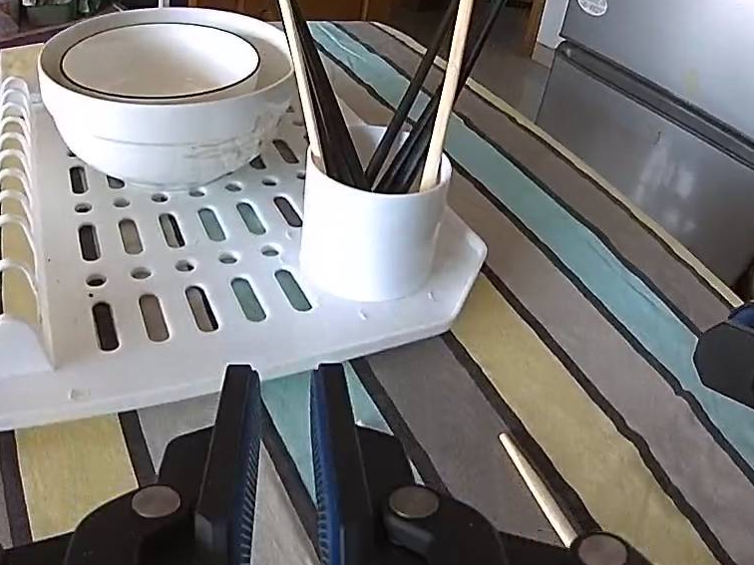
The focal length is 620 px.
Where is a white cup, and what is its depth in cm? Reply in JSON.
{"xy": [361, 243], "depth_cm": 27.2}
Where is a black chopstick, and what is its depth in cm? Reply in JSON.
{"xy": [400, 176], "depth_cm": 29.0}
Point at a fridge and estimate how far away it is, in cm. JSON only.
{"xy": [694, 82], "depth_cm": 80.2}
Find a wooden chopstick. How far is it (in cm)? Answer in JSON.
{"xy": [461, 37], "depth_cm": 27.6}
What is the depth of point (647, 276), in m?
0.345
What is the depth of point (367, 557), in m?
0.071
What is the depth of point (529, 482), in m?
0.223
